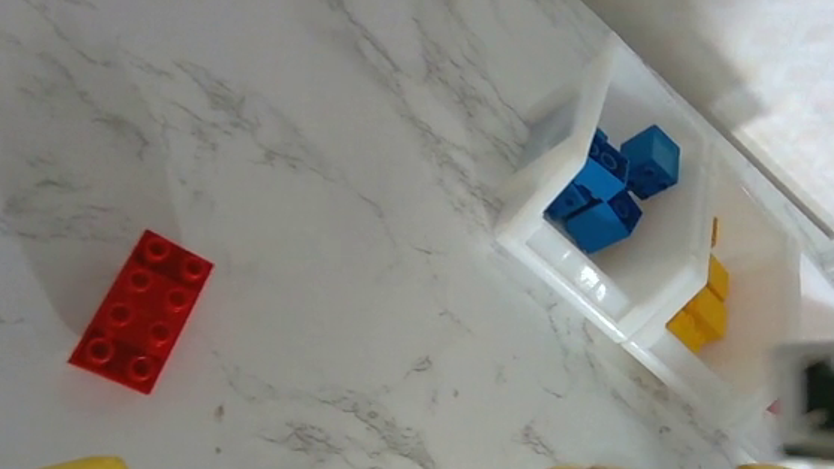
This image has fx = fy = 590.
To slide the yellow brick at (721, 294) away from the centre of the photo, which side of it should I push, left or right?
left
For the longer red lego at (127, 344) and the blue brick at (652, 153) to be equally far from the camera by moving only the blue brick at (652, 153), should the blue brick at (652, 153) go away from the camera or toward the camera?
toward the camera
If the blue brick at (652, 153) and the longer red lego at (127, 344) swapped places, would the blue brick at (652, 153) end up farther from the camera than it is now?
no
Working left-to-right across the frame, which of the yellow brick at (721, 294) and the longer red lego at (127, 344) gets handled last, the yellow brick at (721, 294) or the longer red lego at (127, 344)?
the yellow brick
If this image were projected onto a thin screen and watched from in front of the screen, would the longer red lego at (127, 344) appear to the right or left of the blue brick at (652, 153)?
left
